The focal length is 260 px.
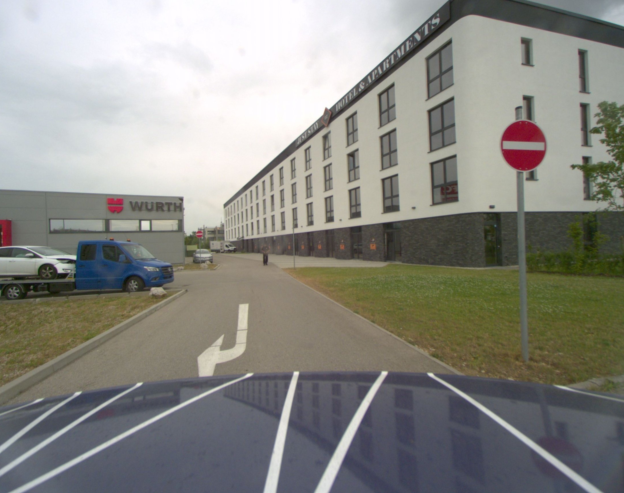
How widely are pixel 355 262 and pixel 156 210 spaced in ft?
61.6

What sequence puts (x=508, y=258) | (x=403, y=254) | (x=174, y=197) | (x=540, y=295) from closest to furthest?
(x=540, y=295)
(x=508, y=258)
(x=403, y=254)
(x=174, y=197)

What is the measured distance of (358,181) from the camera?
21.9 metres

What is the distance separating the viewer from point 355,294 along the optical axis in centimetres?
836

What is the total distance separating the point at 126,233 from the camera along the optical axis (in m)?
22.4

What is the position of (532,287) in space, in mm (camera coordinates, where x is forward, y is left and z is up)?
(8239, -6552, -1217)

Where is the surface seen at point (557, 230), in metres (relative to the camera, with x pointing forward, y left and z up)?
(15.62, -13.85, 0.94)

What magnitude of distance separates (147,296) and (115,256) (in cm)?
216

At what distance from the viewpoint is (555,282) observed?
9338mm

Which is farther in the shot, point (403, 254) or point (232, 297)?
point (403, 254)

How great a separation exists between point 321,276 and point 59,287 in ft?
36.1

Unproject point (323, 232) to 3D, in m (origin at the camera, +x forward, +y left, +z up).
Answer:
(27.27, -1.10, 1.51)

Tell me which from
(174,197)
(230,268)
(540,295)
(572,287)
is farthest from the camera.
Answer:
(174,197)

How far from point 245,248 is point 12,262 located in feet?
152

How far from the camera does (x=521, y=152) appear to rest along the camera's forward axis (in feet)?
10.2

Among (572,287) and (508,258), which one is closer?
(572,287)

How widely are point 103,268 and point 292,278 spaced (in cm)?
812

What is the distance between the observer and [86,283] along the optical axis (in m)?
9.77

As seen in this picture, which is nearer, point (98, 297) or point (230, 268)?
point (98, 297)

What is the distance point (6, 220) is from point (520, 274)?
3278 cm

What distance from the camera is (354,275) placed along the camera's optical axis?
44.0 feet

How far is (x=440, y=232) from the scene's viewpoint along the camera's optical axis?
15472mm

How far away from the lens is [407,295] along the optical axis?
778 cm
